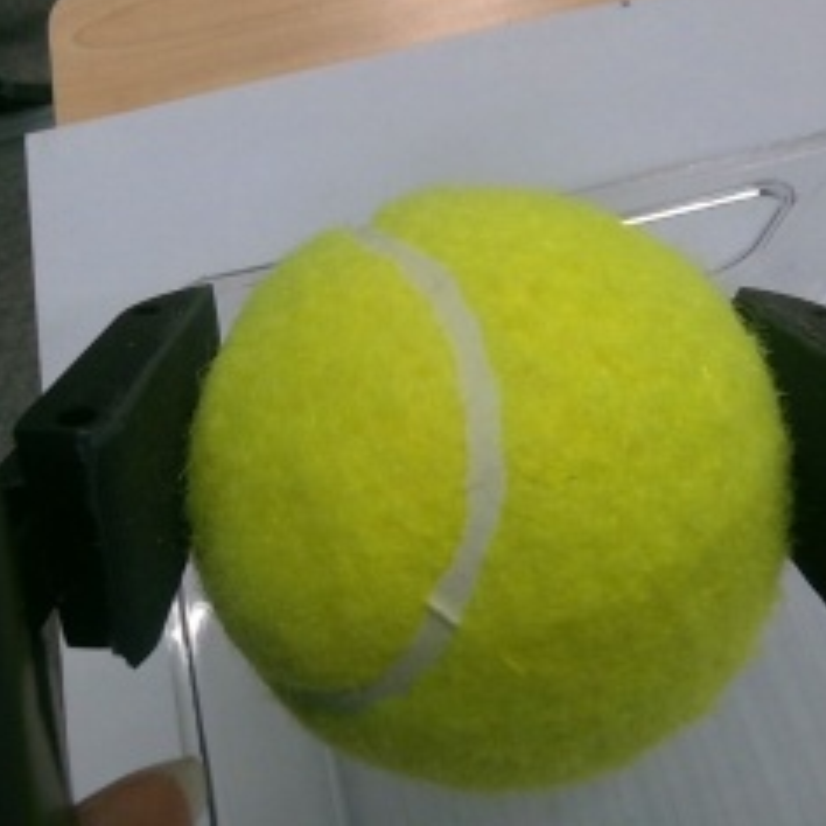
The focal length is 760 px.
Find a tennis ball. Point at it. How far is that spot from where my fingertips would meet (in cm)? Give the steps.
Where the fingertips would meet: pixel (457, 373), depth ≈ 10.8 cm
Tennis ball: pixel (488, 502), depth ≈ 7.2 cm
Forward = object depth - fingertip depth = 7.2 - 10.8 = -3.6 cm
Right of the fingertips ≈ 0.1 cm
Down from the fingertips ≈ 1.4 cm
Distance = √(forward² + right² + down²) = √((-3.6)² + 0.1² + 1.4²) = 3.9 cm
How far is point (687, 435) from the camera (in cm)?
7.6
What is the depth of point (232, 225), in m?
0.23
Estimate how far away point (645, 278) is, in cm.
8.4
